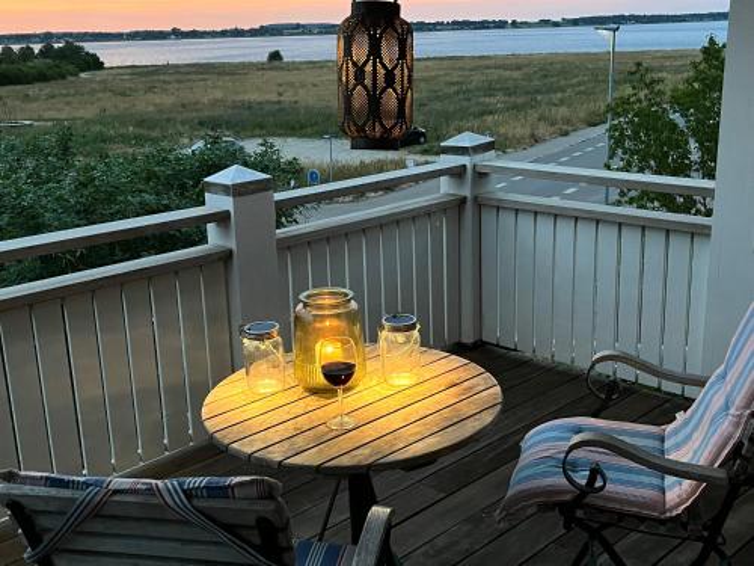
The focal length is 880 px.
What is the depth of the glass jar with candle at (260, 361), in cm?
267.0
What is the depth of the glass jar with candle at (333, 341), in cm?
259.0
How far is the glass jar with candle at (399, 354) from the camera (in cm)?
271.3
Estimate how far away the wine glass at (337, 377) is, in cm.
245.5
